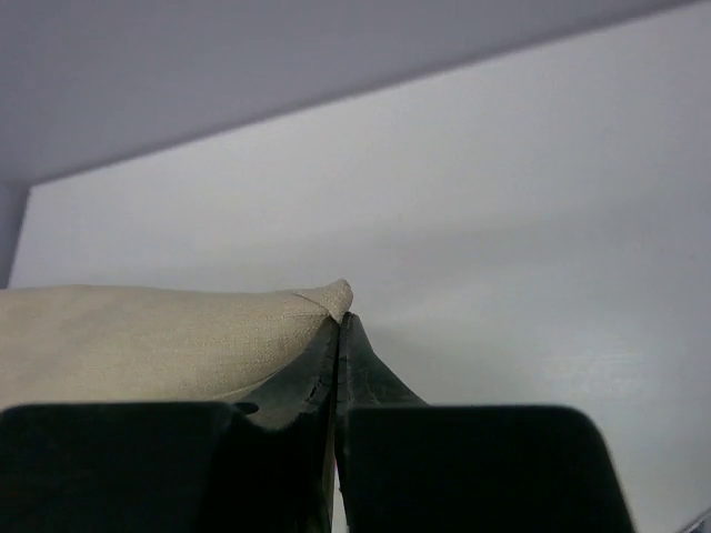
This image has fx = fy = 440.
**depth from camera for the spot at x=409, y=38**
~51.8 centimeters

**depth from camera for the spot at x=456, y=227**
~48.9 centimeters

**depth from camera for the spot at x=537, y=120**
~50.1 centimeters

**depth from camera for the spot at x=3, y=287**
~72.8 centimeters

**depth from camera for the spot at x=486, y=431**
~3.3 centimeters

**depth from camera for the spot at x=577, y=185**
~46.2 centimeters

